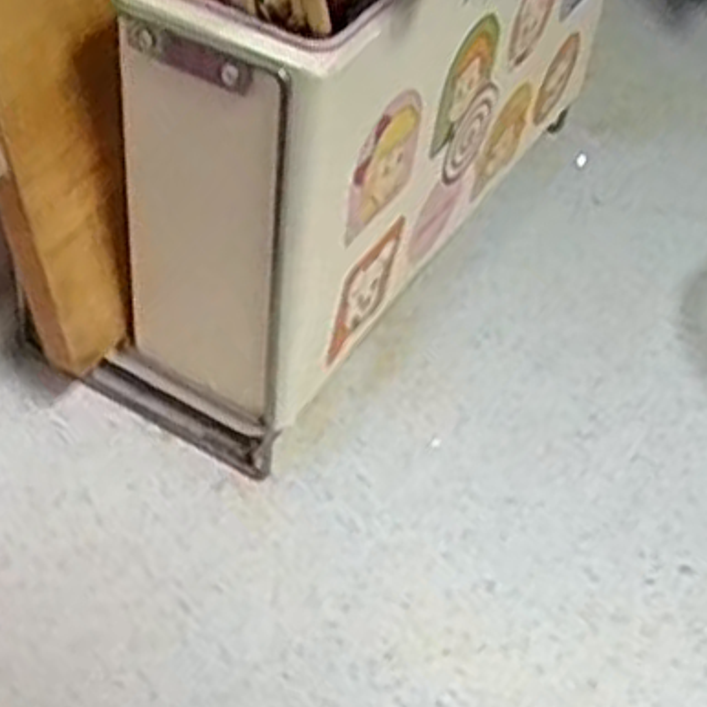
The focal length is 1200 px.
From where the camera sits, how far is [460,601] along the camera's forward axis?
0.559 metres

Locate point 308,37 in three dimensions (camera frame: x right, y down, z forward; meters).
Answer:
(-0.016, -0.115, 0.432)

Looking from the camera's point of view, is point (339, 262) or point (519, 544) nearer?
point (339, 262)

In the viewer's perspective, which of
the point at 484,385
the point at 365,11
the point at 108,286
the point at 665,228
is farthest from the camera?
the point at 665,228

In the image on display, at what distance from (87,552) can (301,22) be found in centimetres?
26.4

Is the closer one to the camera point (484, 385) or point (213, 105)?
point (213, 105)

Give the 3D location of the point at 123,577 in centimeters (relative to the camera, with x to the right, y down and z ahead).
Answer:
(-10.4, 10.1, 54.4)

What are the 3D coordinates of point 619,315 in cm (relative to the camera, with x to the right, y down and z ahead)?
(15.2, -2.2, 70.0)

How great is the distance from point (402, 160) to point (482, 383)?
0.550 ft

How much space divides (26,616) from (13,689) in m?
0.035

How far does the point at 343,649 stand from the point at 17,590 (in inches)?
5.77

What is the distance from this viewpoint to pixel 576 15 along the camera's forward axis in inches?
26.93

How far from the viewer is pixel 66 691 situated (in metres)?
0.503

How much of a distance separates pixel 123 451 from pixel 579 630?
0.757ft

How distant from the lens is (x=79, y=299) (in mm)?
542

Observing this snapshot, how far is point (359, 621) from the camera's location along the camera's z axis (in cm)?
54.4

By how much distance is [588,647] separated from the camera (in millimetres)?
550

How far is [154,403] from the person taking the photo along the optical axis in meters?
0.606

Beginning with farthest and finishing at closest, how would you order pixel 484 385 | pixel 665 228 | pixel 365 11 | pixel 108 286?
pixel 665 228
pixel 484 385
pixel 108 286
pixel 365 11

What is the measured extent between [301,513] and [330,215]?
0.530 feet

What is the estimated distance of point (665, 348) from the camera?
0.682 metres

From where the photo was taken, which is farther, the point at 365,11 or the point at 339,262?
the point at 339,262

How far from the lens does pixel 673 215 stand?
762 millimetres
